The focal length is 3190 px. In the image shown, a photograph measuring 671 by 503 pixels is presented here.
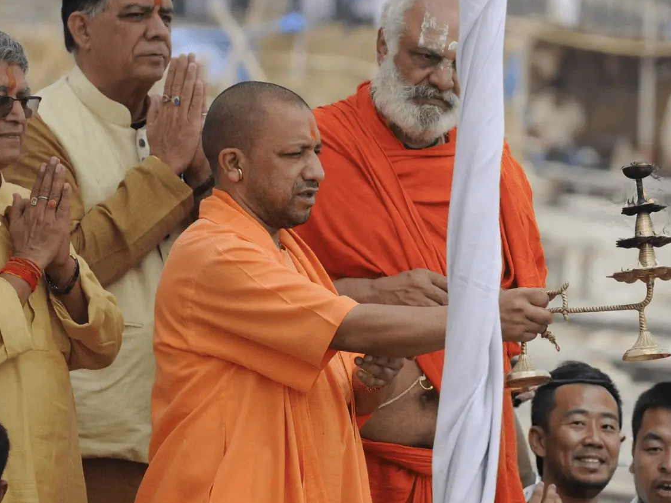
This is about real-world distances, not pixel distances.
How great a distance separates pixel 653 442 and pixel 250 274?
360 centimetres

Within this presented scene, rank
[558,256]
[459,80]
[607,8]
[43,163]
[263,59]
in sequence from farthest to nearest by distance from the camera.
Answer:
[607,8] > [263,59] > [558,256] > [43,163] > [459,80]

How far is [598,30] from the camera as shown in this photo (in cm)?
6583

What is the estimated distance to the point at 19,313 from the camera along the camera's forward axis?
8.50m

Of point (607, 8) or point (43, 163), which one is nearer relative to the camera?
point (43, 163)

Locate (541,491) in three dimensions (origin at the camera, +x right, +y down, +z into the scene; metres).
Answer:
(0.65, 0.76, 10.07)

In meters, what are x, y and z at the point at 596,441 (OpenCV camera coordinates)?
(0.88, 0.65, 10.79)

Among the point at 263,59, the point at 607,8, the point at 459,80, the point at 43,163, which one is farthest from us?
the point at 607,8

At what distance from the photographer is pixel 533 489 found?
1027 cm

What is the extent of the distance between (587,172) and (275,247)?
51.7 meters

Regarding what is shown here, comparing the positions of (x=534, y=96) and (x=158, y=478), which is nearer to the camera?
(x=158, y=478)

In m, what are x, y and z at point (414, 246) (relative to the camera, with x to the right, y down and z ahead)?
(0.24, -0.01, 9.66)

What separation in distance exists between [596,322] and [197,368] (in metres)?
32.7

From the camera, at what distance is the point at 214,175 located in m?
8.76

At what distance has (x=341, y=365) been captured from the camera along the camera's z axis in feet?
28.0

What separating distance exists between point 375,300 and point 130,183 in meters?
0.88

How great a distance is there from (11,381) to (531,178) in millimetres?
48555

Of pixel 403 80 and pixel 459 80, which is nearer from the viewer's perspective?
pixel 459 80

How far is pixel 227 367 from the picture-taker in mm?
8109

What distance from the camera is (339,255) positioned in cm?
973

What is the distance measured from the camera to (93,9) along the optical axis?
1024 centimetres

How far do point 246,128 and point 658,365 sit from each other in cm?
2382

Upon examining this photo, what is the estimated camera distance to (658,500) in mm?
11124
